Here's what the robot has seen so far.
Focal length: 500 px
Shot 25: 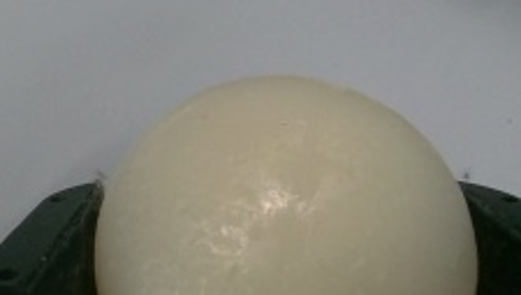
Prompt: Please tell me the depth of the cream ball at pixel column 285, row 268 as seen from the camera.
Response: 2.8 inches

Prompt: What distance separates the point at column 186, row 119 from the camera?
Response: 3.4 inches

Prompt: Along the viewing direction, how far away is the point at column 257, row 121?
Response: 3.2 inches

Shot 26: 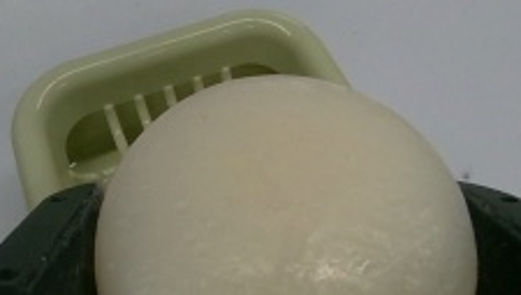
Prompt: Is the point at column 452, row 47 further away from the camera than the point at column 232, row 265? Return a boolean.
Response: true

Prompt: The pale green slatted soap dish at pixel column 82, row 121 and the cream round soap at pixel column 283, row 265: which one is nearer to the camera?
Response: the cream round soap

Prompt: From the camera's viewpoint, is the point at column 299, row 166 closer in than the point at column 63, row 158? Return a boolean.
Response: true

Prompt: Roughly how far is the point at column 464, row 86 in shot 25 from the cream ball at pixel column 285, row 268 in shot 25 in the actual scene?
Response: 4.6 inches

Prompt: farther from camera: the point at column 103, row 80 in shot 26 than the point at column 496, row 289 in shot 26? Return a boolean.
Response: true

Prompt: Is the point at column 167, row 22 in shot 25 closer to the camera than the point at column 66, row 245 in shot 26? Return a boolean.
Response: false

